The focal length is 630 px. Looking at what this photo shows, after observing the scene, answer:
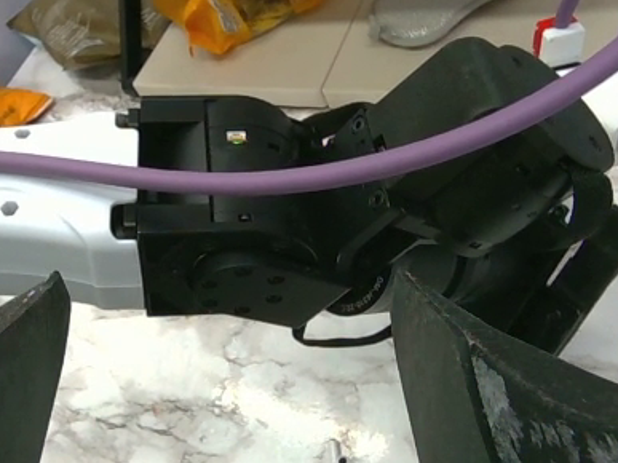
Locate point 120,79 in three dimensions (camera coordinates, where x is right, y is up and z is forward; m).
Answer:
(-0.225, 0.183, 0.729)

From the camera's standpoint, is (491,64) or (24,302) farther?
(491,64)

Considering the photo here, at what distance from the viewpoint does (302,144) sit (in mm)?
253

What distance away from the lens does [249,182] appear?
193 millimetres

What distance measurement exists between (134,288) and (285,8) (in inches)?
18.38

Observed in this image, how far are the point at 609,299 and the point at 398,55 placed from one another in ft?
0.874

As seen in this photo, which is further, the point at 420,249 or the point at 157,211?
the point at 420,249

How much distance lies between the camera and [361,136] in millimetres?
243

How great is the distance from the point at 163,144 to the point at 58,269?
0.059 m

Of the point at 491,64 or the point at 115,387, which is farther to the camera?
the point at 115,387

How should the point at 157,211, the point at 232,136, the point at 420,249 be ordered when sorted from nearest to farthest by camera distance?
the point at 157,211, the point at 232,136, the point at 420,249

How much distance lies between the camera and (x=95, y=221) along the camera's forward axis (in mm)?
200

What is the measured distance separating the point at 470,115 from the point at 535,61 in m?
0.047

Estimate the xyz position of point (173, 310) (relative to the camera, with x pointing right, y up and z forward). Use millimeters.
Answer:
(-51, -29, 232)

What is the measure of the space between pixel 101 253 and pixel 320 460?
0.900 feet

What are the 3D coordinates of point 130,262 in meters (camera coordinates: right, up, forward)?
(-0.060, -0.010, 0.207)

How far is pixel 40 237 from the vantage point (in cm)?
20.0

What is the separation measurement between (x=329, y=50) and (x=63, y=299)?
49.1 centimetres

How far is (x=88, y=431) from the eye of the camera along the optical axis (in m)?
0.492

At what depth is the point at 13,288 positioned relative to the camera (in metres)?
0.220

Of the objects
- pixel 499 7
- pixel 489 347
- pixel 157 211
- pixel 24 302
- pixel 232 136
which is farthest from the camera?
pixel 499 7

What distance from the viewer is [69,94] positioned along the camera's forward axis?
751mm

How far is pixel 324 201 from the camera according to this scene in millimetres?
237
